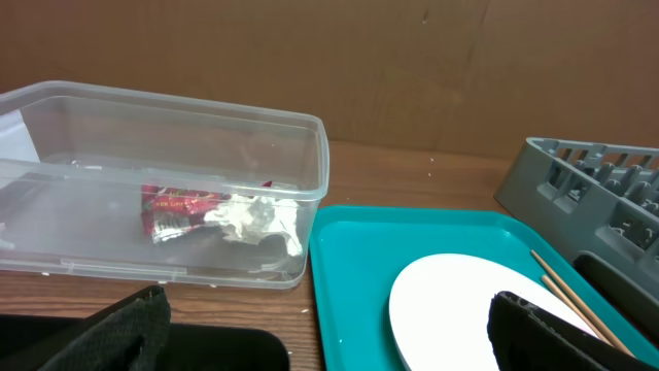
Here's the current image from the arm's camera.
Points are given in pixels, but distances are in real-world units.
- Tell me how far it is between the point at column 188, row 242 and the point at column 307, row 308. A rough figure will do.
- 116 millimetres
- What's the distance between the point at column 321, row 106 and the point at column 349, row 214? A rough figure will do.
- 256 millimetres
- For my depth test, please say which of the point at column 631, row 207 and the point at column 307, row 308 is the farther object.
- the point at column 631, row 207
- Could you estimate how far the point at column 188, row 242 is from the camera? A rough figure will do.
- 283 millimetres
